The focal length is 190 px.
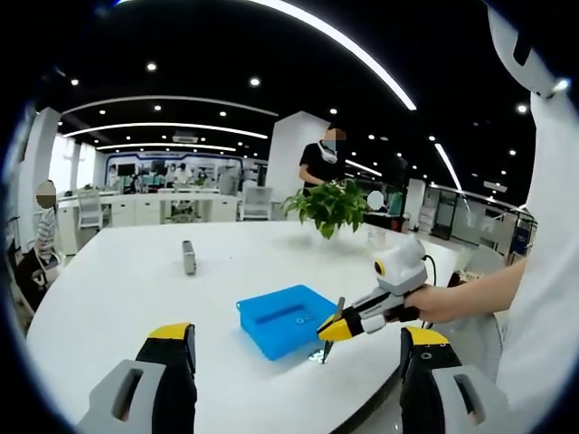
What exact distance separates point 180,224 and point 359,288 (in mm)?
989

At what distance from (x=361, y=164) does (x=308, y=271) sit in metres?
5.052

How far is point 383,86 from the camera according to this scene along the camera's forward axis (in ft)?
6.146

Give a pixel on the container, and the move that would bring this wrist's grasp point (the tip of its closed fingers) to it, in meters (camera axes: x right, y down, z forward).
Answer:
(285,316), offset (-0.035, 0.112, 0.260)

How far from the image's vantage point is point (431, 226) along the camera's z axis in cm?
469.1

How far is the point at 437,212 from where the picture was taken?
4621 millimetres

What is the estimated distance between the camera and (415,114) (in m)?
2.264

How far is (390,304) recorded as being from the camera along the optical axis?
229 mm

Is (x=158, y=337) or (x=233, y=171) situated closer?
(x=158, y=337)

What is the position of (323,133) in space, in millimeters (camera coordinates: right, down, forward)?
(430, -1903, 3173)

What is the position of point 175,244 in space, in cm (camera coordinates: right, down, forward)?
(-51.4, 3.6, 66.3)

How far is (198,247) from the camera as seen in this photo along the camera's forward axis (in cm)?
68.3

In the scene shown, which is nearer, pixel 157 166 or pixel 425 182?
pixel 157 166

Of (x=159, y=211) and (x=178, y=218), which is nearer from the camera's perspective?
(x=159, y=211)

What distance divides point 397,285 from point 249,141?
5.896m

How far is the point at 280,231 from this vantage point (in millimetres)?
1114

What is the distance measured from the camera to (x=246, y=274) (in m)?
0.543

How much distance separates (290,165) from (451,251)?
9.110ft

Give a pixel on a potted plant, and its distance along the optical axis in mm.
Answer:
[330,206], 764 mm
